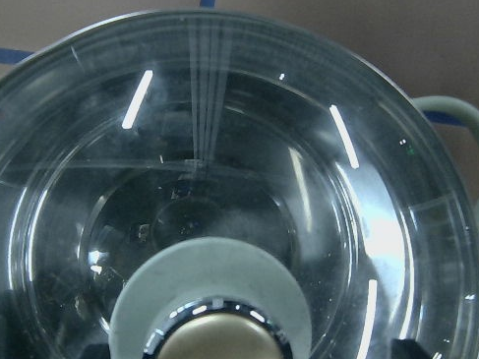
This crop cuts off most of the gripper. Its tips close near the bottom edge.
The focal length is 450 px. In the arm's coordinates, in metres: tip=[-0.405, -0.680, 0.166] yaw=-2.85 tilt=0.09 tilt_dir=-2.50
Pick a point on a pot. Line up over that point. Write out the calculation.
Pot: at (197, 243)
Going straight down, the gripper lands at: (247, 351)
Offset right in the picture ≈ -0.017 m
Offset up in the picture ≈ 0.040 m
Picture right, in the arm's axes = (cos(yaw), sin(yaw)) = (cos(-2.85), sin(-2.85)) = (-0.958, -0.287)
Picture up, in the arm's axes = (-sin(yaw), cos(yaw)) = (0.287, -0.958)
Move = offset right × picture right + offset up × picture up = -0.017 × (-0.958, -0.287) + 0.040 × (0.287, -0.958) = (0.028, -0.033) m
Target = tip + move = (-0.405, -0.680) + (0.028, -0.033) = (-0.377, -0.713) m
Distance to move = √(0.028² + (-0.033)²) = 0.043 m
Lined up before the move (within 0.02 m)? 0.043 ≥ 0.02, so no
